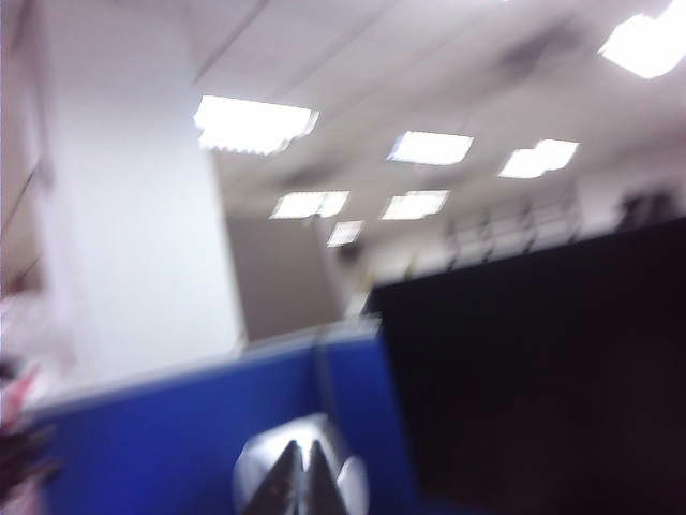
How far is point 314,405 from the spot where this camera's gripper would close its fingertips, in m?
1.103

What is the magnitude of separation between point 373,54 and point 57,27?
180.3 centimetres

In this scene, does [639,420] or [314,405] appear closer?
[639,420]

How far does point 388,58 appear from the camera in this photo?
10.728 ft

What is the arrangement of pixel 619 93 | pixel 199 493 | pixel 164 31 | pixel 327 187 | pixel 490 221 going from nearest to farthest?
pixel 199 493, pixel 164 31, pixel 619 93, pixel 327 187, pixel 490 221

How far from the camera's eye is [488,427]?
2.145 ft

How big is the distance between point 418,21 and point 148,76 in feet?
5.266

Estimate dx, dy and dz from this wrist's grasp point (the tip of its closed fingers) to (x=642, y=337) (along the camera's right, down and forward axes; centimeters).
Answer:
(30.8, 4.6, 40.3)

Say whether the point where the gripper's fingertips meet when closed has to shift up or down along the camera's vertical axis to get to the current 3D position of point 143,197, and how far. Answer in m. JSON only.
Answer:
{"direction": "up", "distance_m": 0.315}

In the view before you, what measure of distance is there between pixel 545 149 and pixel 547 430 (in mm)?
4986

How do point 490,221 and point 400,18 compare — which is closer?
point 400,18

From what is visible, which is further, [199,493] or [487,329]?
[199,493]

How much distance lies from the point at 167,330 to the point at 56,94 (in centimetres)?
117.4

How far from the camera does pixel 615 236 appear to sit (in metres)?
0.512

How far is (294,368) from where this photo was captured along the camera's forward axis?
1137mm

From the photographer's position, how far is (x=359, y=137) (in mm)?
4225

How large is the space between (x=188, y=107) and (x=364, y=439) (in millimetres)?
2194

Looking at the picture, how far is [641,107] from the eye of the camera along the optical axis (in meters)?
4.557

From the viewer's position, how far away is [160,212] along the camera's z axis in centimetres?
238.7

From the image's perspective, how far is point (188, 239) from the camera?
2.449 metres

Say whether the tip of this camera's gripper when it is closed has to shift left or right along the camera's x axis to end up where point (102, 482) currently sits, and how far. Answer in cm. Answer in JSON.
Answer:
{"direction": "left", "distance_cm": 41.5}

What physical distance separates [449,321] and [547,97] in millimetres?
3987

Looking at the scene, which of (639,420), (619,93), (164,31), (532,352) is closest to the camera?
(639,420)

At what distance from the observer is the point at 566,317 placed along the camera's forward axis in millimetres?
556

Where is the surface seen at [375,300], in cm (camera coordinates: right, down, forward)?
(4.3, 7.3, 78.8)

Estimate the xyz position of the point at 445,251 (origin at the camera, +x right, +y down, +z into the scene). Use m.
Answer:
(1.192, -0.055, 6.033)

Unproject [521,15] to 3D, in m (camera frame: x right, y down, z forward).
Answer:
(1.079, -1.504, 3.068)
